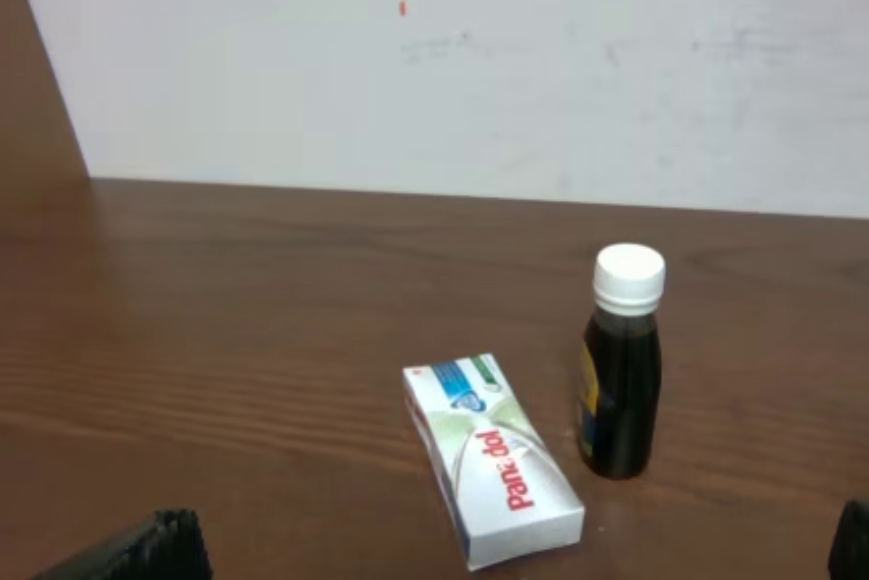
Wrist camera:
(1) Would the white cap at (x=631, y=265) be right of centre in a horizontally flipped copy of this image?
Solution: no
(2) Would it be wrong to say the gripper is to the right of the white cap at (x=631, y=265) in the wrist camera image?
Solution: yes
